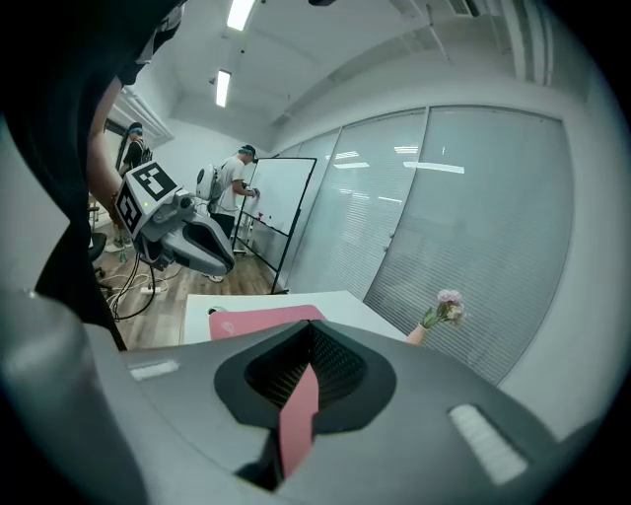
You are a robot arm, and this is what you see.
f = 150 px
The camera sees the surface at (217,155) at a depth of 3.01 metres.
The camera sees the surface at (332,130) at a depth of 1.72 metres.
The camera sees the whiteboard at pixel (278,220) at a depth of 1.67 metres.
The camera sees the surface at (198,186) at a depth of 1.34 metres.
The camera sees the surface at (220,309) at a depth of 0.41 metres.
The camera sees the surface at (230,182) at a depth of 1.48 metres.
